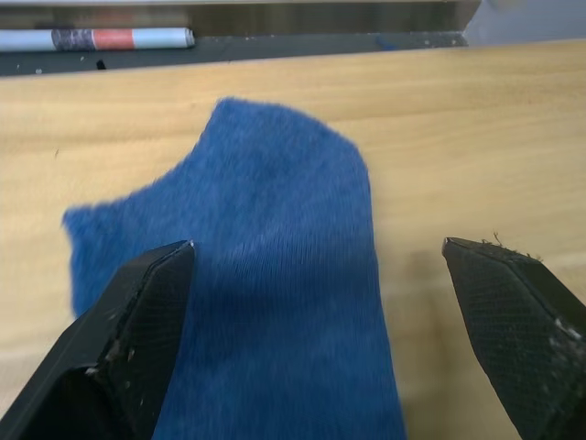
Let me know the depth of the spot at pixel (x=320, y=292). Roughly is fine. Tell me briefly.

Depth: 10 centimetres.

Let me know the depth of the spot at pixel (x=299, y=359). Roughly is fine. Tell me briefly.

Depth: 9 centimetres.

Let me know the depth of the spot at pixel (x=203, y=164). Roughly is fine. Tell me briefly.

Depth: 12 centimetres.

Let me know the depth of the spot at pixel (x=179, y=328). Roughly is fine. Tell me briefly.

Depth: 9 centimetres.

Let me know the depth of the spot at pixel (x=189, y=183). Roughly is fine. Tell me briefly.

Depth: 11 centimetres.

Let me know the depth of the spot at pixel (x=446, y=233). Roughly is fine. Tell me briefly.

Depth: 12 centimetres.

